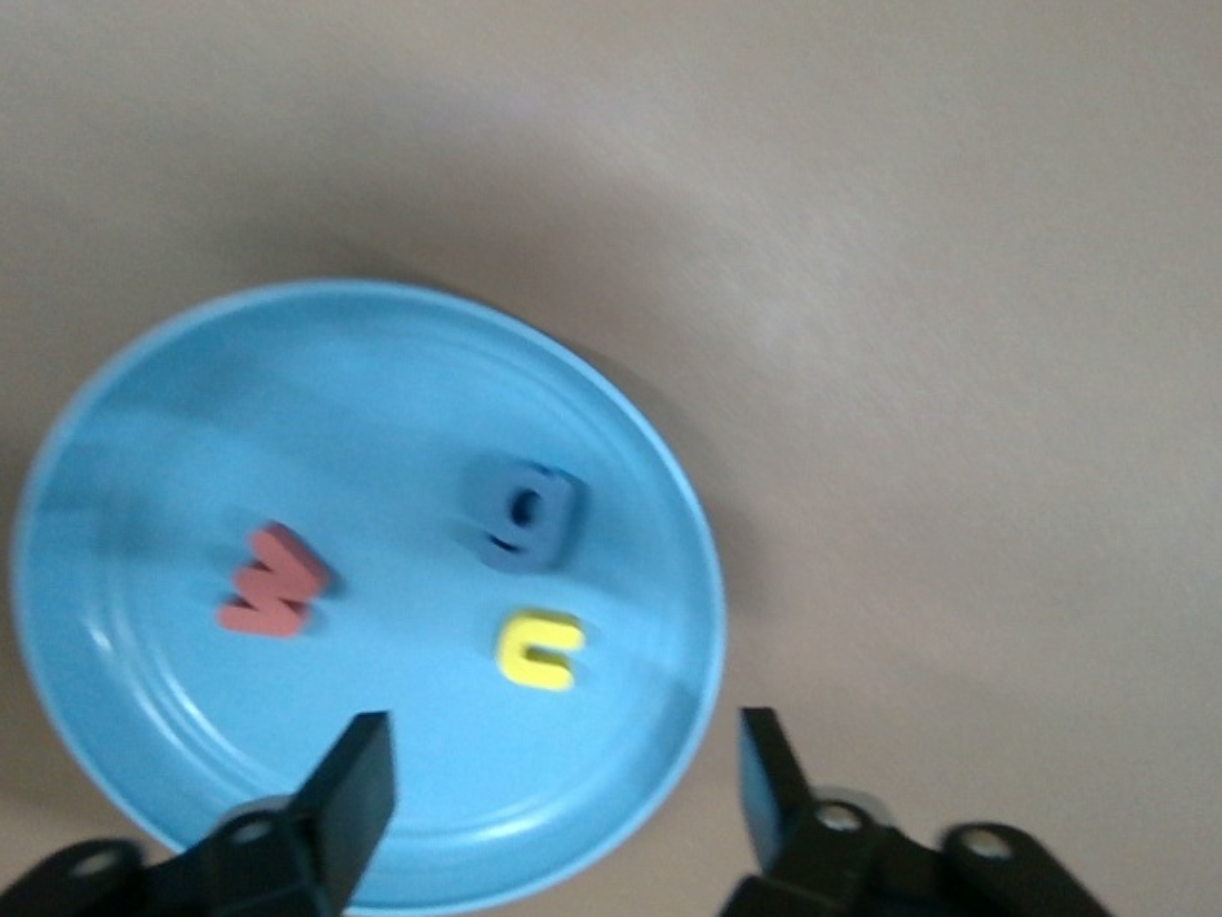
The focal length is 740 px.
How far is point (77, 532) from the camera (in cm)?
20.4
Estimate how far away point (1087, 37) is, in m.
0.197
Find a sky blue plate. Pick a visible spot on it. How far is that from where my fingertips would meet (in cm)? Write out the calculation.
Where the fingertips would meet: pixel (566, 730), depth ≈ 16.4 cm
Sky blue plate: pixel (346, 411), depth ≈ 20.7 cm
Forward = object depth - fingertip depth = 20.7 - 16.4 = 4.3 cm
Right of the fingertips ≈ -6.5 cm
Down from the fingertips ≈ -7.4 cm
Straight-line distance = sqrt(forward^2 + right^2 + down^2) = sqrt(4.3^2 + (-6.5)^2 + (-7.4)^2) = 10.7 cm
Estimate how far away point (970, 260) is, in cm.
21.1
